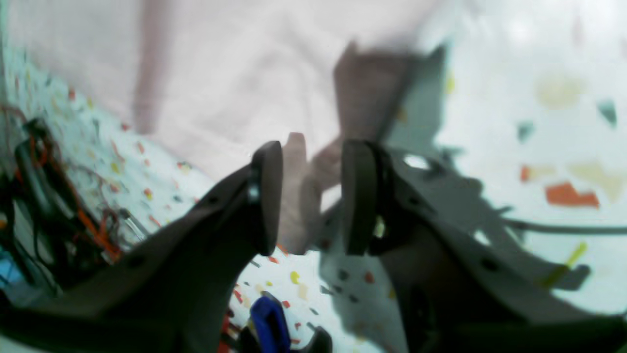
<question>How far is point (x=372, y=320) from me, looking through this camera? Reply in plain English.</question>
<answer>Roughly 163 millimetres from the viewpoint.</answer>
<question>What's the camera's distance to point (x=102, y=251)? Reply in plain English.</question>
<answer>Approximately 335 millimetres.</answer>
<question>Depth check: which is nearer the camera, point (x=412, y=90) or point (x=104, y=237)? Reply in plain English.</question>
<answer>Point (x=412, y=90) sits closer.</answer>
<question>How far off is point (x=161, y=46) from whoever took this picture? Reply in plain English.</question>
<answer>It's roughly 140 millimetres from the lens.</answer>
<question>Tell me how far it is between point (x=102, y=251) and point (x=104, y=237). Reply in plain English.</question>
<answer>My estimate is 19 millimetres.</answer>
